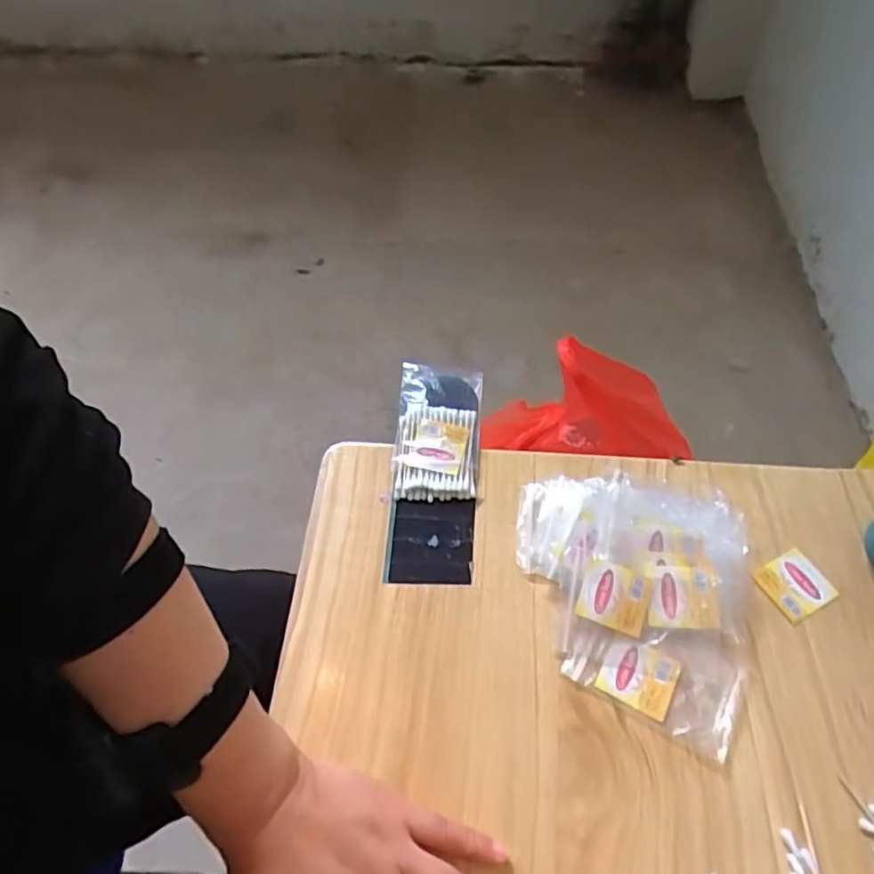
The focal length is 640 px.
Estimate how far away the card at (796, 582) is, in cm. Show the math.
Endpoints: (773, 559), (818, 610)
Actual size ≈ 4.5 cm
Size in the image = √((818 - 773)² + (610 - 559)²) = 68 px
Distance = focal length · actual size / size in the image = 640 · 4.5 / 68 = 42.4 cm
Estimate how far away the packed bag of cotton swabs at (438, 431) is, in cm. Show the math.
Endpoints: (440, 369), (433, 501)
Actual size ≈ 10.1 cm
Size in the image = √((440 - 433)² + (501 - 369)²) = 132 px
Distance = focal length · actual size / size in the image = 640 · 10.1 / 132 = 49.0 cm
